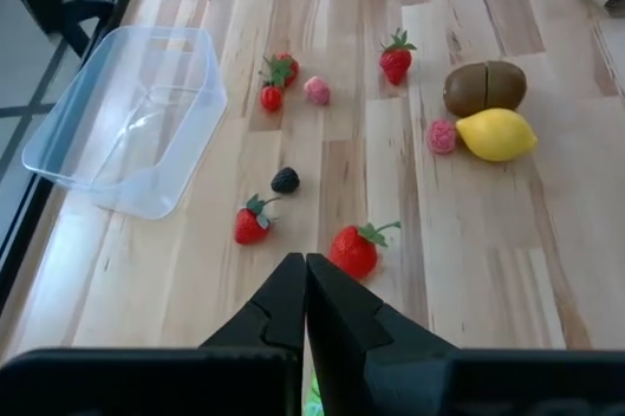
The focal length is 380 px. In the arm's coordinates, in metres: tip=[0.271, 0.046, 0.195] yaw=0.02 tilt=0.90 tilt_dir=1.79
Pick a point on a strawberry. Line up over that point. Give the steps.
Strawberry: pixel (352, 254)
Going straight down, the gripper lands at: (359, 368)
Gap right in the image ~ 0.005 m
Gap up in the image ~ 0.077 m
Image right, in the arm's axes = (cos(yaw), sin(yaw)) = (cos(0.02), sin(0.02)) = (1.000, 0.020)
Image up, in the arm's axes = (-sin(yaw), cos(yaw)) = (-0.020, 1.000)
Move = gap right * image right + gap up * image up = 0.005 * (1.000, 0.020) + 0.077 * (-0.020, 1.000) = (0.003, 0.077) m
Goal = tip + move = (0.271, 0.046) + (0.003, 0.077) = (0.274, 0.123) m
Distance to move = sqrt(0.003**2 + 0.077**2) = 0.077 m
Lined up already (within 0.02 m)? 0.077 >= 0.02, so no
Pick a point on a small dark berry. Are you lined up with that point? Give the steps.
Small dark berry: pixel (285, 183)
Going straight down, the gripper lands at: (359, 368)
Gap right in the image ~ -0.049 m
Gap up in the image ~ 0.157 m
Image right, in the arm's axes = (cos(yaw), sin(yaw)) = (cos(0.02), sin(0.02)) = (1.000, 0.020)
Image up, in the arm's axes = (-sin(yaw), cos(yaw)) = (-0.020, 1.000)
Move = gap right * image right + gap up * image up = -0.049 * (1.000, 0.020) + 0.157 * (-0.020, 1.000) = (-0.052, 0.156) m
Goal = tip + move = (0.271, 0.046) + (-0.052, 0.156) = (0.219, 0.202) m
Distance to move = sqrt((-0.052)**2 + 0.156**2) = 0.164 m
Lined up (within 0.02 m)? 0.164 >= 0.02, so no
